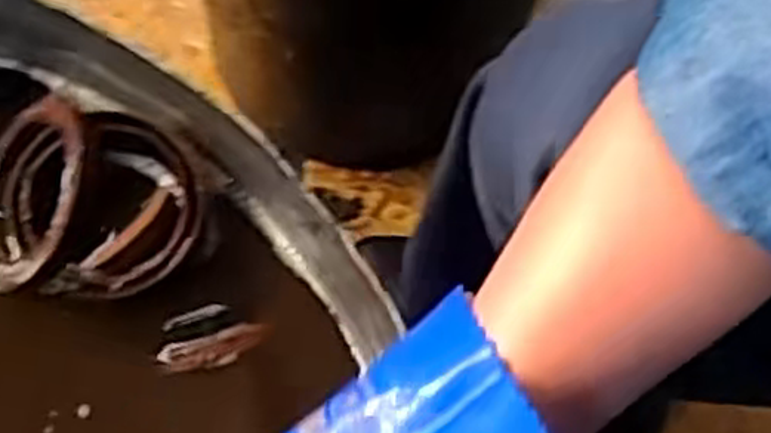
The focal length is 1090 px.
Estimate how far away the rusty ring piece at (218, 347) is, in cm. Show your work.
Edges: (156, 361), (267, 329)
True span: about 5.2 cm
Span in pixels = sqrt((267 - 156)^2 + (361 - 329)^2) = 116 px
Depth = focal length * true span / span in pixels = 1090 * 5.2 / 116 = 48.9 cm
